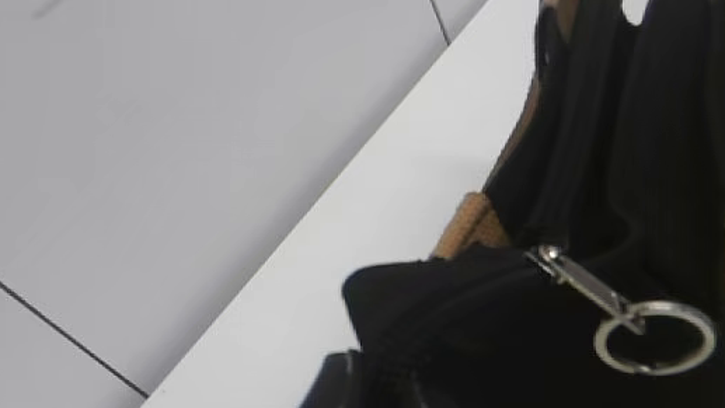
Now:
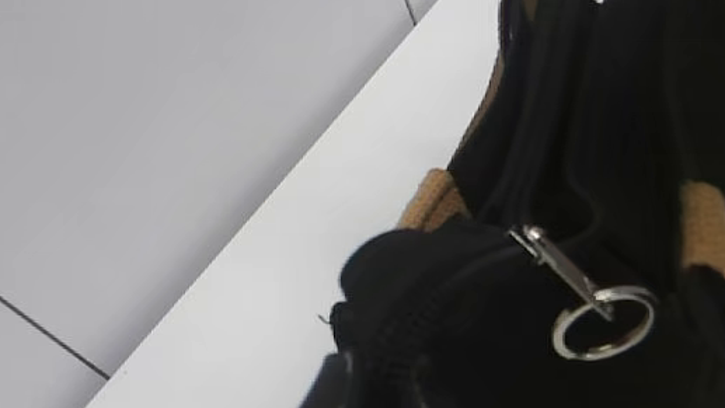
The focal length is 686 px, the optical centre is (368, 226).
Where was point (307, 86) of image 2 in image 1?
[342, 105]
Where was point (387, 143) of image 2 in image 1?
[423, 161]
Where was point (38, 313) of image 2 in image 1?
[78, 331]
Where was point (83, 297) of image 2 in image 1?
[121, 316]
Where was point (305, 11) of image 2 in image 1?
[339, 32]
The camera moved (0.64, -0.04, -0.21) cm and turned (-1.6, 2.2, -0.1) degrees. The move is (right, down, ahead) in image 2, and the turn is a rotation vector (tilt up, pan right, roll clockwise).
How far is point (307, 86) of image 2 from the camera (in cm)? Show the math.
Same point in image 1: (342, 105)
Lens distortion: small
With the camera's turn undone = (342, 105) rotated by (1.6, -2.2, 0.1) degrees = (316, 85)
Disparity in x = 316 - 307 = 9 px, too small to triangulate
Depth by eye ~ 56.6 cm
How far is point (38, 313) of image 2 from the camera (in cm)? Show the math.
Same point in image 1: (78, 331)
Lens distortion: small
With the camera's turn undone = (78, 331) rotated by (1.6, -2.2, 0.1) degrees = (47, 313)
Disparity in x = 47 - 38 = 9 px, too small to triangulate
Depth by eye ~ 46.5 cm
